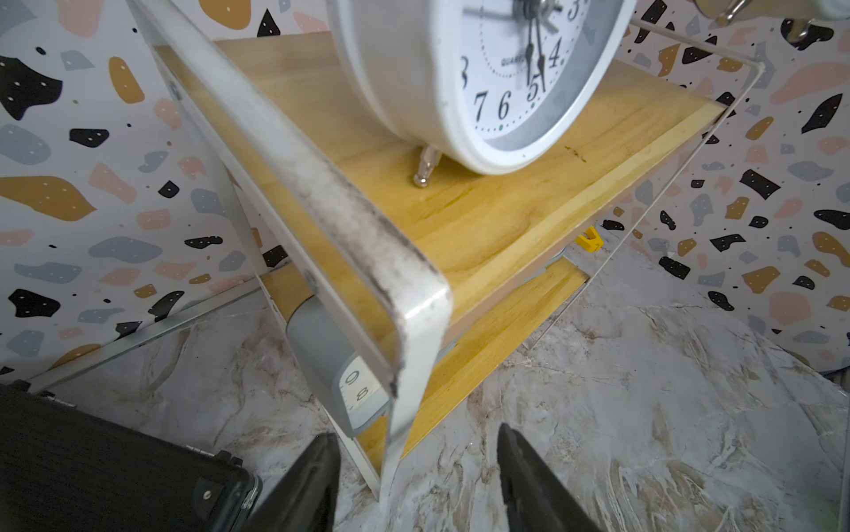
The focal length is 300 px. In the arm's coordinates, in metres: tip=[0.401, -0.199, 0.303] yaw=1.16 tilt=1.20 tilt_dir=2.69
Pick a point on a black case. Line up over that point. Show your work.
Black case: at (90, 475)
Spot straight below the gripper: (420, 445)
Gap right in the image: about -0.265 m
Gap up in the image: about 0.024 m, ignoring height (the point only appears below the landing spot because of the viewpoint)
Image right, in the arm's axes = (cos(yaw), sin(yaw)) = (cos(1.16), sin(1.16)) = (0.399, 0.917)
Image up, in the arm's axes = (-sin(yaw), cos(yaw)) = (-0.917, 0.399)
Move = gap right * image right + gap up * image up = -0.265 * (0.399, 0.917) + 0.024 * (-0.917, 0.399) = (-0.128, -0.233) m
Goal = tip + move = (0.401, -0.199) + (-0.128, -0.233) = (0.273, -0.432) m
Distance to move = sqrt((-0.128)^2 + (-0.233)^2) = 0.266 m
Lined up before moving (within 0.02 m)? 0.266 >= 0.02, so no
